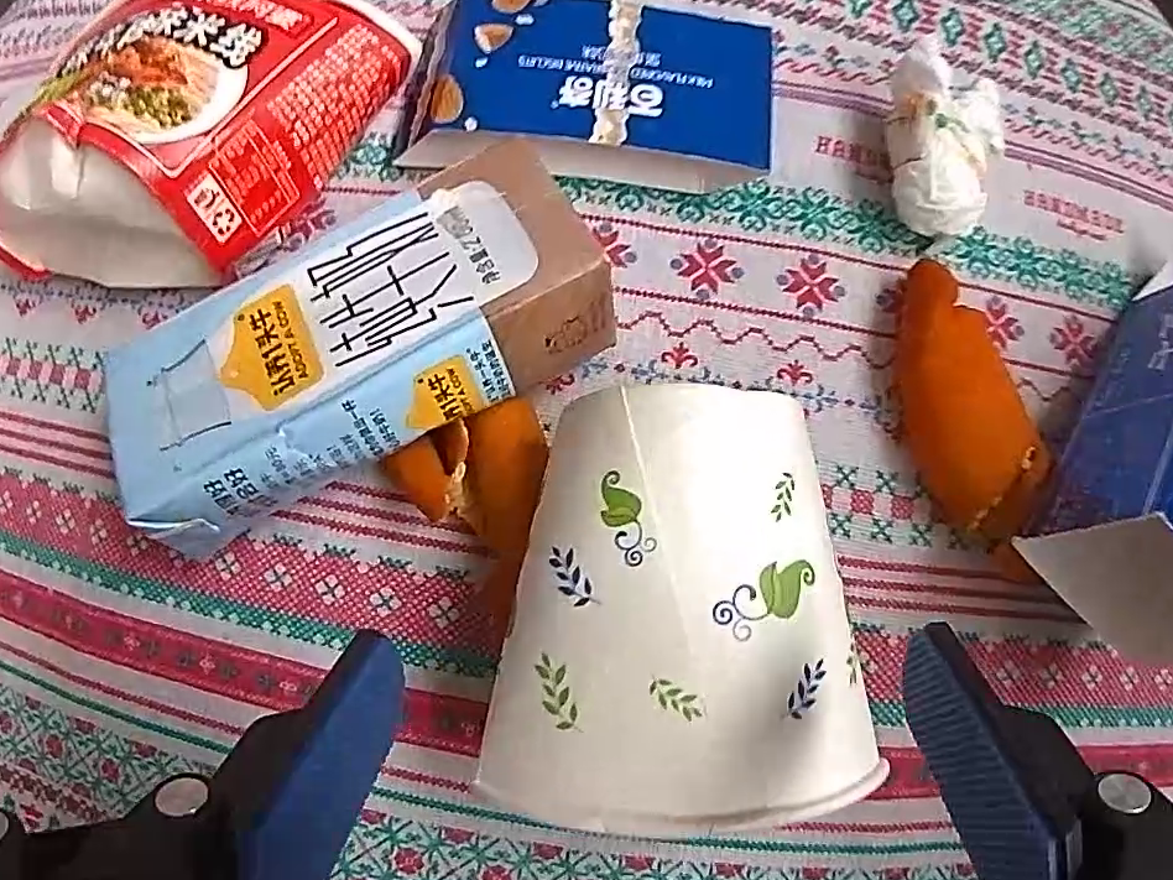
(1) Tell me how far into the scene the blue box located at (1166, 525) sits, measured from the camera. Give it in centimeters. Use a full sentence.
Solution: The camera sees the blue box located at (1166, 525) at a depth of 13 cm.
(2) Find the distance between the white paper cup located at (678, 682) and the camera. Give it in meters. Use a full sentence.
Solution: Measured from the camera, the white paper cup located at (678, 682) is 0.13 m away.
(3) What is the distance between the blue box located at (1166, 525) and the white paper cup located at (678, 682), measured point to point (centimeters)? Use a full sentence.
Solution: Measured in 3D, the distance from the blue box located at (1166, 525) to the white paper cup located at (678, 682) is 10 cm.
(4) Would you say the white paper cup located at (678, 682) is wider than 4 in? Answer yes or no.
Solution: no
